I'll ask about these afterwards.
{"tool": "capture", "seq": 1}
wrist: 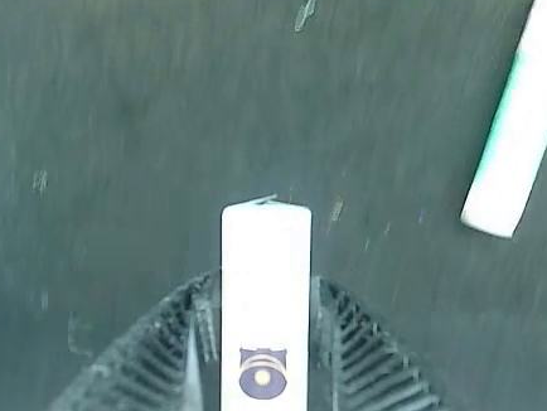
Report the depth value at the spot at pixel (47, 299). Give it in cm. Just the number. 24.0
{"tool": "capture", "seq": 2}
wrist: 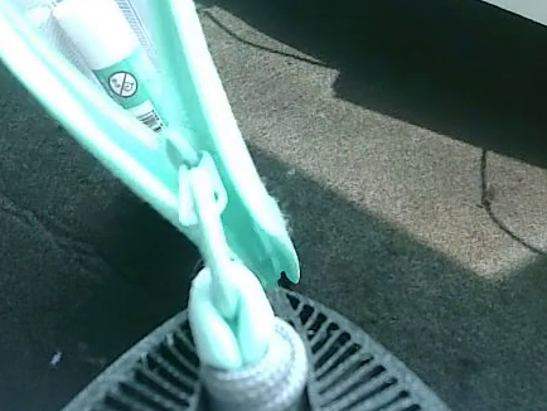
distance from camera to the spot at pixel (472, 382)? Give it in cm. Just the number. 28.2
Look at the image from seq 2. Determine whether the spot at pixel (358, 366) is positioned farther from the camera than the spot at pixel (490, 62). No
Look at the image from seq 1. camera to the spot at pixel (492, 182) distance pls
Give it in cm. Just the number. 20.6
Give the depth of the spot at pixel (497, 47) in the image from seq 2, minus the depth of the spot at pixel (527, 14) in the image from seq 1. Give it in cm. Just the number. 17.1
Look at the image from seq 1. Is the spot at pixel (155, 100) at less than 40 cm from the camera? Yes
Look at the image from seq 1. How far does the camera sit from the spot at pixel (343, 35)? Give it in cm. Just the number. 21.5
